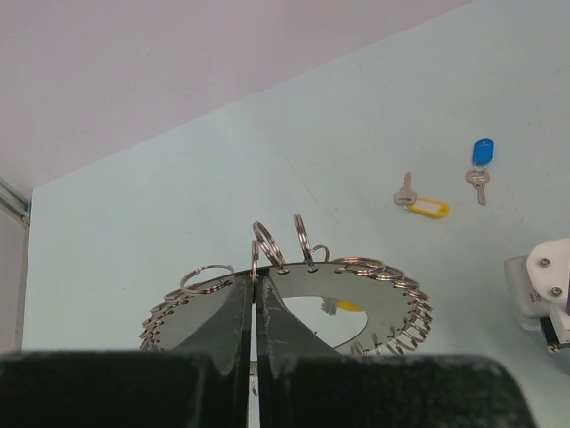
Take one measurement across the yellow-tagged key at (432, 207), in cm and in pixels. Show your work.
Physical size ≈ 4.2 cm
Edge pixels: (413, 203), (449, 212)
Size in the image = √((449 − 413)² + (212 − 203)²) = 37 px
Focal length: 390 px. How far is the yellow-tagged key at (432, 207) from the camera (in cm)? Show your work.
Distance = focal length × physical size ÷ size in the image = 390 × 4.2 ÷ 37 = 44.3 cm
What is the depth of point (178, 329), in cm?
17.3
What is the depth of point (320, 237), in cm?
48.1
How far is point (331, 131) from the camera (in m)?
0.582
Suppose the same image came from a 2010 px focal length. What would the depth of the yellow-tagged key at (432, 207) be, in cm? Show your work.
Distance = focal length × physical size ÷ size in the image = 2010 × 4.2 ÷ 37 = 228.2 cm
